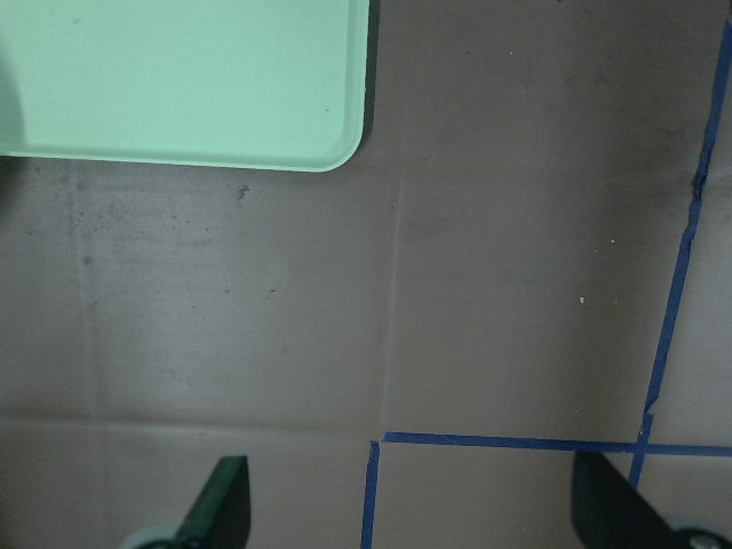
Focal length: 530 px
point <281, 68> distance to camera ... 38.3 centimeters.
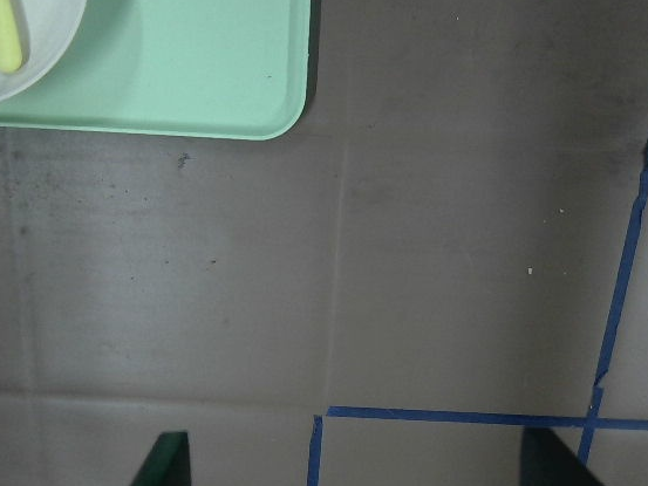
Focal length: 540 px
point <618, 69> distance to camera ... 39.6 centimeters.
